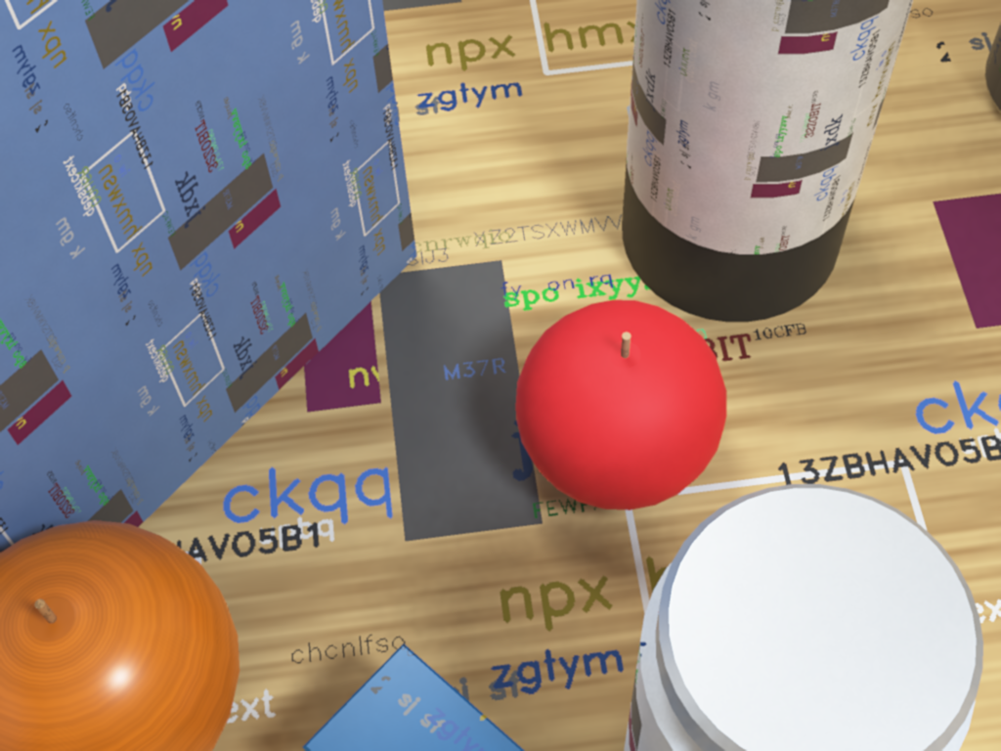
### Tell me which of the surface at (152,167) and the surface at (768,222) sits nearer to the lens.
The surface at (152,167), by the look of it.

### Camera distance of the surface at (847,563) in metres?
Approximately 0.310 metres.

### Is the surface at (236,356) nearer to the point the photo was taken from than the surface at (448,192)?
yes

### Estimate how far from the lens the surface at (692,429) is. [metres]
0.425 metres from the camera.

